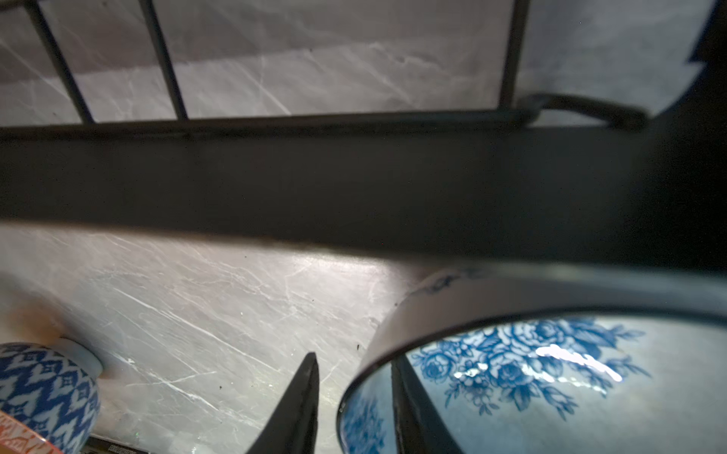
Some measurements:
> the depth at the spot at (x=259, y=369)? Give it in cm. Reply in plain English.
18.3 centimetres from the camera.
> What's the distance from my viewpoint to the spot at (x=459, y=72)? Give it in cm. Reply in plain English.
Roughly 7.8 centimetres from the viewpoint.
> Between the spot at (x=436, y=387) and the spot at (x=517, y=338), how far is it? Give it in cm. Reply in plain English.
Looks like 4.2 centimetres.
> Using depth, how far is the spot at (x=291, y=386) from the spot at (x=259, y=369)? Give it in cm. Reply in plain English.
Roughly 13.1 centimetres.
